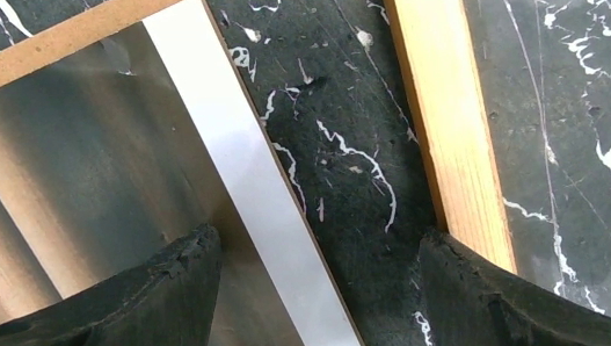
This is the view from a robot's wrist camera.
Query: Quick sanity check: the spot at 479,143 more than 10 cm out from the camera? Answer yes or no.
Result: Yes.
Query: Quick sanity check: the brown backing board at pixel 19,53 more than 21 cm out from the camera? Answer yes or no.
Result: No.
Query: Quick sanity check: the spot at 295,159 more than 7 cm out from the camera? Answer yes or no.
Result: Yes.
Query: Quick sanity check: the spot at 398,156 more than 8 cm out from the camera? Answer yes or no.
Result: Yes.
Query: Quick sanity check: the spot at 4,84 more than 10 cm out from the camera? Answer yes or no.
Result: Yes.
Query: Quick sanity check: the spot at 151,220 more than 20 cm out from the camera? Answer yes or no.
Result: No.
